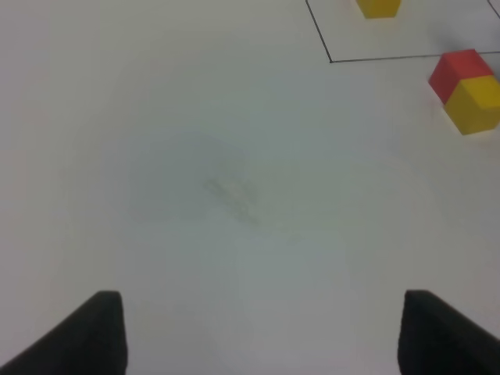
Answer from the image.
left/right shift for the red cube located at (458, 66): right 19 centimeters
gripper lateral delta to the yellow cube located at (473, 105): right 19 centimeters
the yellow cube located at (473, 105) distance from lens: 42 centimeters
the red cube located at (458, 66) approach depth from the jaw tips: 34 centimeters
